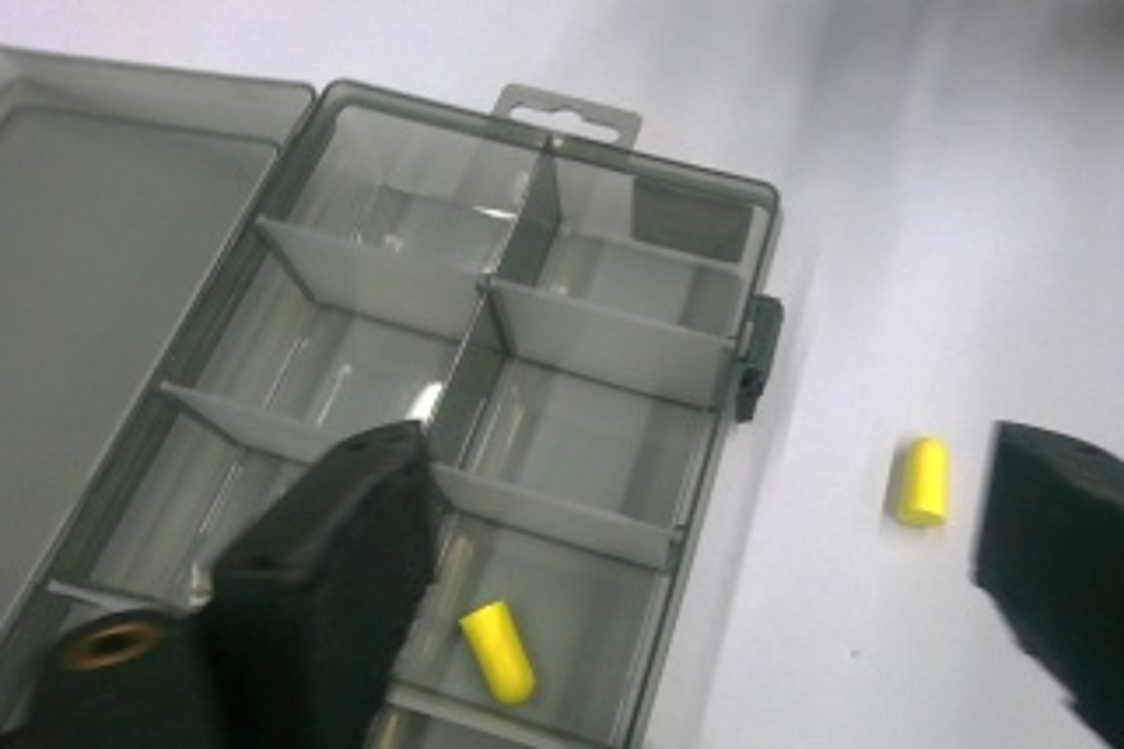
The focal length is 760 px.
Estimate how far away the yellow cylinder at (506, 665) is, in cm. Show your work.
Actual size ≈ 2.4 cm
Endpoints: (482, 611), (522, 701)
Size in the image = sqrt((522 - 482)^2 + (701 - 611)^2) = 98 px
Depth = focal length * actual size / size in the image = 760 * 2.4 / 98 = 18.6 cm
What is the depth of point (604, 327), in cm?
19.1
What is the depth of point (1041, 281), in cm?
24.2
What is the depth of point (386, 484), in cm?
8.2
